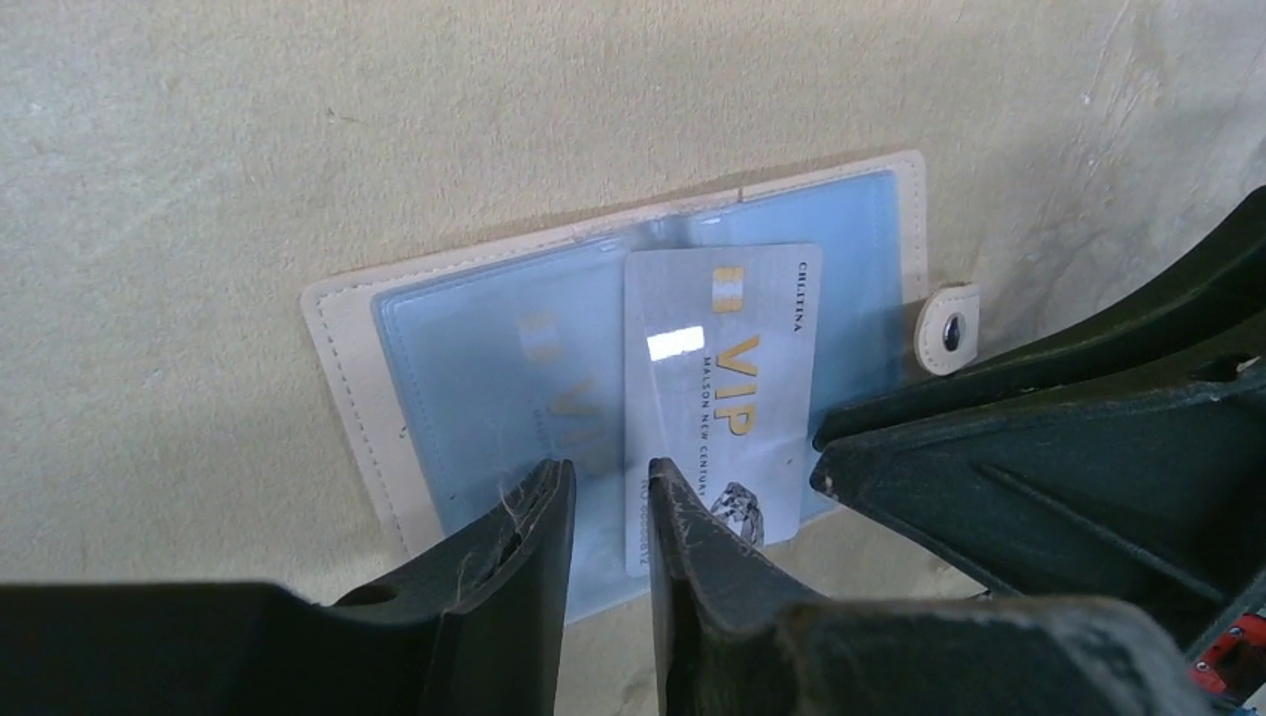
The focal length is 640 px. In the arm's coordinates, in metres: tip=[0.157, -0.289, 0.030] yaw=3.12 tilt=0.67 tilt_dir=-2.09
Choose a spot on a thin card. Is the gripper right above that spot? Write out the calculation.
Thin card: pixel (718, 302)
Where the gripper would land: (587, 446)
Error right in the picture ≈ 0.034 m
Error up in the picture ≈ 0.036 m
Picture right, in the arm's axes = (cos(yaw), sin(yaw)) = (cos(3.12), sin(3.12)) = (-1.000, 0.022)
Picture up, in the arm's axes = (-sin(yaw), cos(yaw)) = (-0.022, -1.000)
Move = error right × picture right + error up × picture up = 0.034 × (-1.000, 0.022) + 0.036 × (-0.022, -1.000) = (-0.035, -0.035) m
Goal = tip + move = (0.157, -0.289) + (-0.035, -0.035) = (0.122, -0.324) m
Length of the move = √((-0.035)² + (-0.035)²) = 0.049 m
Lined up (within 0.02 m)? 0.049 ≥ 0.02, so no
